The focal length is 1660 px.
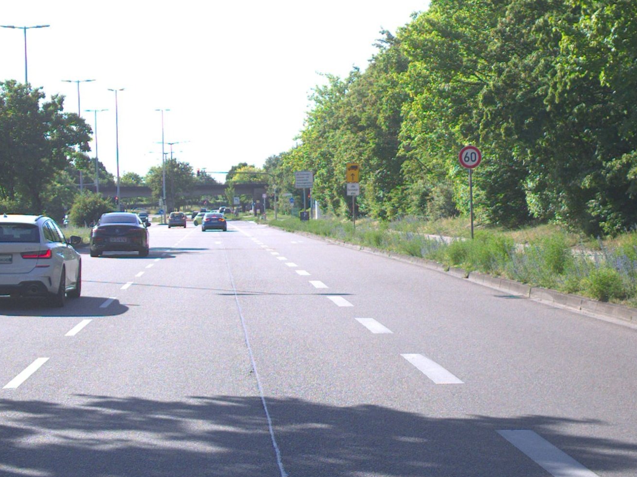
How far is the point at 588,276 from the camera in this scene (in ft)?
86.6

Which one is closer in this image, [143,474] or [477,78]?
[143,474]

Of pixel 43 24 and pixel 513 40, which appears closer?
pixel 513 40

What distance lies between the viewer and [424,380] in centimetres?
1470

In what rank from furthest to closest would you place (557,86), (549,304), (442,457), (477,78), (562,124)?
(477,78) > (562,124) > (557,86) > (549,304) > (442,457)

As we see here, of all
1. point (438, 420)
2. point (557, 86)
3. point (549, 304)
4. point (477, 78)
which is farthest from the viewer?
point (477, 78)

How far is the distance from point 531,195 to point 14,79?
20.9 m

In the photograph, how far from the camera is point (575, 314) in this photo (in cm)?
2353

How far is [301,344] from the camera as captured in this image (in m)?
18.6

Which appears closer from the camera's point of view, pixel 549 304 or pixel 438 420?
pixel 438 420

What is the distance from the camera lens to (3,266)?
24388mm

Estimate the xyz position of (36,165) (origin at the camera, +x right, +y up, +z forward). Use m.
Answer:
(-11.03, 2.87, 64.79)

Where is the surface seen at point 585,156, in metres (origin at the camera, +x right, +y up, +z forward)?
(7.63, 2.33, 47.50)

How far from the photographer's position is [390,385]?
14258mm

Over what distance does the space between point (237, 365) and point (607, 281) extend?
952cm

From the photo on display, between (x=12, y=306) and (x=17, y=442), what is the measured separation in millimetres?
14773

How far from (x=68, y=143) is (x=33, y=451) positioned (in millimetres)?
56157

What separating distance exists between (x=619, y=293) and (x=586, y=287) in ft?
8.14

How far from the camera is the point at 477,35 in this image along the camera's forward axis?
50648mm

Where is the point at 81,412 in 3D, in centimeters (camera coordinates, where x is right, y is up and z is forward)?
(-178, -130, 1244)

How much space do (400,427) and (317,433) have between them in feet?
2.08

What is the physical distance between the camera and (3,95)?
219ft

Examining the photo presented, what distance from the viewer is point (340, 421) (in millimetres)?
11919
